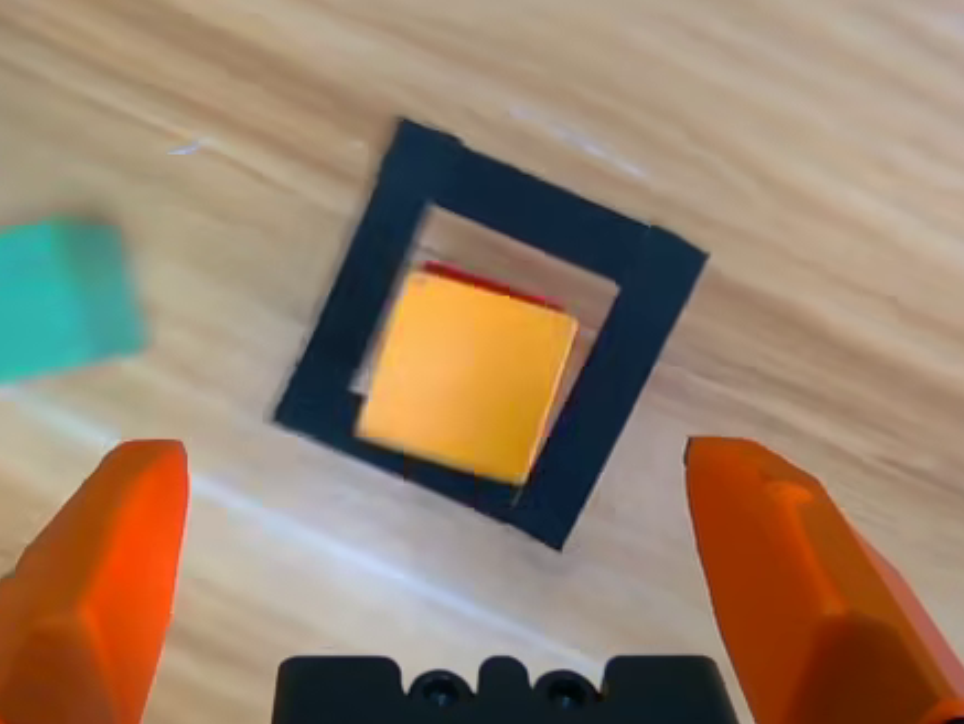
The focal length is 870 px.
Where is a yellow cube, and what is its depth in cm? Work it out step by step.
Position in the image: (470, 367)
Edge pixels: (381, 350), (554, 403)
Size in the image = sqrt((554 - 381)^2 + (403 - 350)^2) = 181 px
Real size ≈ 4.0 cm
Distance from the camera = focal length * real size / size in the image = 870 * 4.0 / 181 = 19.2 cm
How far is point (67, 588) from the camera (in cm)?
10.1
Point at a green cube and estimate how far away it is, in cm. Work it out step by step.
Position in the image: (38, 296)
Edge pixels: (20, 228), (56, 369)
Size in the image = sqrt((56 - 20)^2 + (369 - 228)^2) = 146 px
Real size ≈ 4.0 cm
Distance from the camera = focal length * real size / size in the image = 870 * 4.0 / 146 = 23.8 cm
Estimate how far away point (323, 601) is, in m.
0.28
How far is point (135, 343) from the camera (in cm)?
27.1
